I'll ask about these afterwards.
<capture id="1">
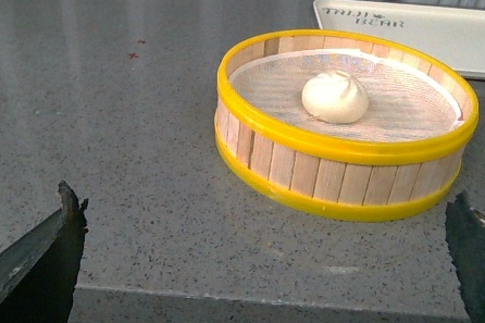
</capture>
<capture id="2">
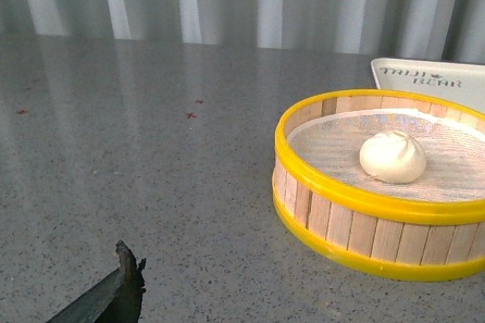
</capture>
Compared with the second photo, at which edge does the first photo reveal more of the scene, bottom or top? Bottom
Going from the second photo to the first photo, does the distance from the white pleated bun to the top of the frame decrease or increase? Decrease
